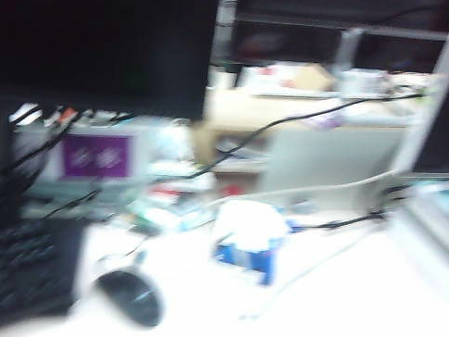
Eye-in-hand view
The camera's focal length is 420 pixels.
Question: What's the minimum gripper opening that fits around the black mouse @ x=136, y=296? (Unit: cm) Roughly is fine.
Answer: approximately 5 centimetres

